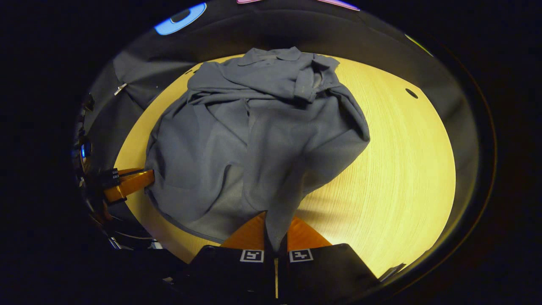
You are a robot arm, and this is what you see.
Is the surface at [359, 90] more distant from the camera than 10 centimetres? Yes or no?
yes
